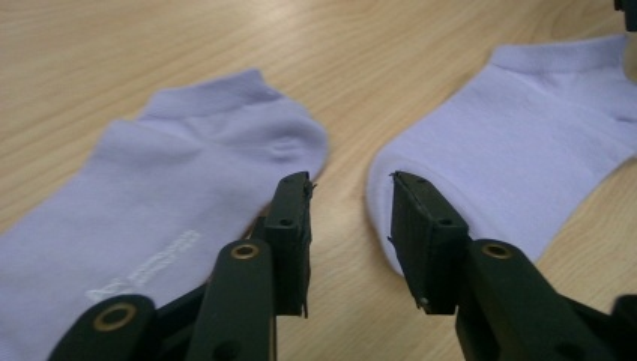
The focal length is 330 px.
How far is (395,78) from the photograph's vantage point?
0.190 metres

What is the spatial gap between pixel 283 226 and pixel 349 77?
135 millimetres

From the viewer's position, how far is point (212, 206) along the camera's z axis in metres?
0.142

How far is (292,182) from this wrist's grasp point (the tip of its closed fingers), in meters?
0.024

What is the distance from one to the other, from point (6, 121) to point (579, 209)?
287 mm

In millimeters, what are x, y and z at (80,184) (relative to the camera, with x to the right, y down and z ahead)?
(-108, 2, 146)

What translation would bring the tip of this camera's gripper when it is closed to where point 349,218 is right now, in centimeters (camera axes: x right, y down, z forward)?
(0.4, 1.0, 3.5)

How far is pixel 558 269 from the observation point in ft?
0.465

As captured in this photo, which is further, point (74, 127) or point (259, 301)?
point (74, 127)

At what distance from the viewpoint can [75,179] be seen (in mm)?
147

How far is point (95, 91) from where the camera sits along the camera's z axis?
0.577 ft

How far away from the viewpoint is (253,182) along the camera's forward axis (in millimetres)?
147

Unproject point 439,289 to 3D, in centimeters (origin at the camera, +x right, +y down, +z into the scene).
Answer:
(2.8, 2.5, 7.6)

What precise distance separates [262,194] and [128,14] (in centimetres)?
15.9

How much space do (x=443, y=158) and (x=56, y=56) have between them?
22.3cm

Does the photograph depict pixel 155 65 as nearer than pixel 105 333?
No

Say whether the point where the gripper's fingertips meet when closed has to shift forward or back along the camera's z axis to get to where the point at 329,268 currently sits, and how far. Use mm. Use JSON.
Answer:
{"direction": "forward", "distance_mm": 24}

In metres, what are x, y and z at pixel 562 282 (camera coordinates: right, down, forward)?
(0.105, 0.044, 0.139)

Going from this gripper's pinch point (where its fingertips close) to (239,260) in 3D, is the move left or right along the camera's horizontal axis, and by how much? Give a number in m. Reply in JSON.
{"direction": "left", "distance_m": 0.026}

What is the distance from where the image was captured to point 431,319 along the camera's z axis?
130 millimetres

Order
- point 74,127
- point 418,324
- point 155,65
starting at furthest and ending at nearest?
point 155,65 → point 74,127 → point 418,324

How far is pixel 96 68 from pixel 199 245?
12.8cm

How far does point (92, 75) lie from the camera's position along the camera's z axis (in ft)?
0.593

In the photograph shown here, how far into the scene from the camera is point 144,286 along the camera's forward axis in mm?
125

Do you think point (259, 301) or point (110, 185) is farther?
point (110, 185)

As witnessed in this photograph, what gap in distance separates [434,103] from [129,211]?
163 millimetres

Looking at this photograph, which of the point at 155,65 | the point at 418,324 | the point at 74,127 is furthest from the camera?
the point at 155,65
